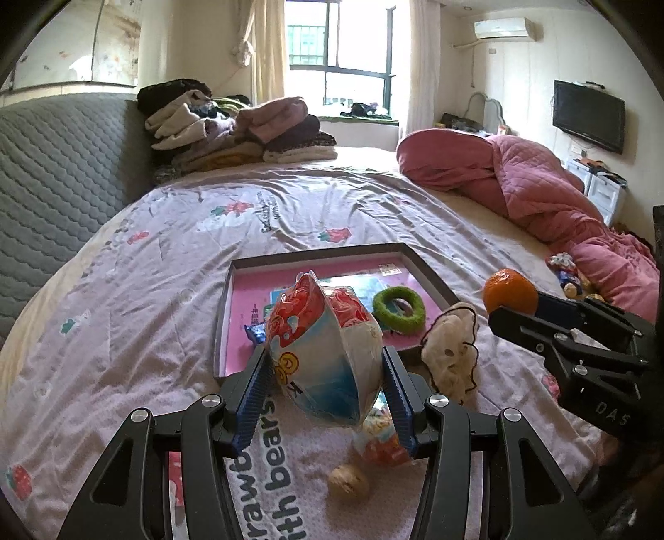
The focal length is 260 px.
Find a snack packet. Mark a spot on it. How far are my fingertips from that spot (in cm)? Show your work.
Where the fingertips would meet: pixel (327, 351), depth ≈ 13.1 cm
Snack packet: pixel (323, 342), depth ≈ 9.2 cm
Forward = object depth - fingertip depth = 9.2 - 13.1 = -3.9 cm
Right of the fingertips ≈ -0.1 cm
Down from the fingertips ≈ -1.4 cm
Straight-line distance = sqrt(forward^2 + right^2 + down^2) = sqrt((-3.9)^2 + (-0.1)^2 + (-1.4)^2) = 4.1 cm
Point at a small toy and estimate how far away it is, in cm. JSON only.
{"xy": [450, 353], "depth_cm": 20.2}
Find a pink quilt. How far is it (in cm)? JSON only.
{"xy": [515, 177], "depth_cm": 61.2}
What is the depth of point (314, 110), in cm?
263.9
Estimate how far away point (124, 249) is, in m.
0.463
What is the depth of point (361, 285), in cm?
39.0
